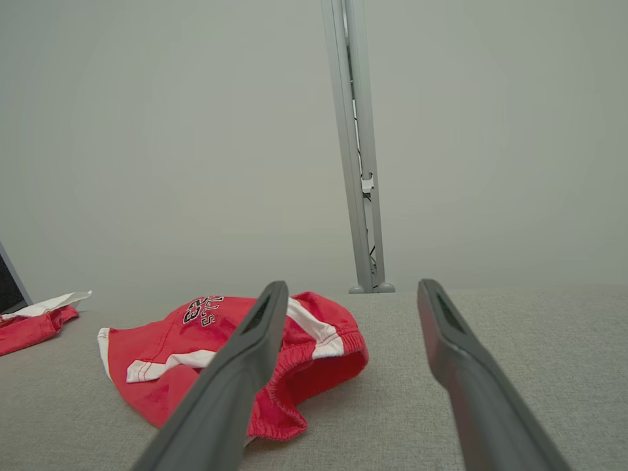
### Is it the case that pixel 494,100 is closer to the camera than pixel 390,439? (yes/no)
No

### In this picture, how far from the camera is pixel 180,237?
834 mm

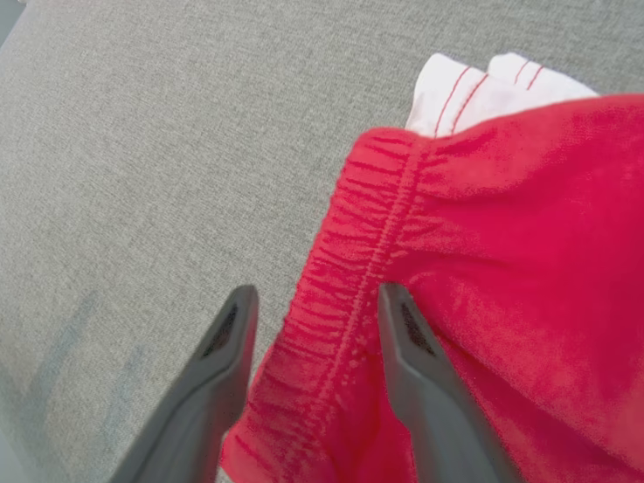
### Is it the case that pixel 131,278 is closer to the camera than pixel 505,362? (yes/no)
No

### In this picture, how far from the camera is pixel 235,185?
193 mm

